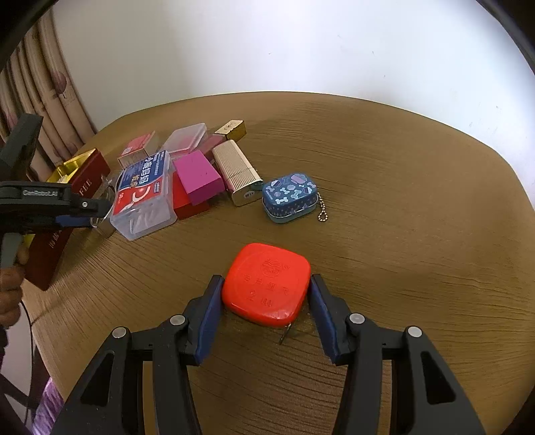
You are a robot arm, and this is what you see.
The gold ribbed case lies at roughly 16.4 centimeters from the camera.
In reality, the blue patterned tin is 3.9 centimeters wide.
Comparing how far the pink block and the red square tape measure are from the camera, the nearer is the red square tape measure.
Relative to the camera, the blue patterned tin sits at a depth of 13.5 centimeters.
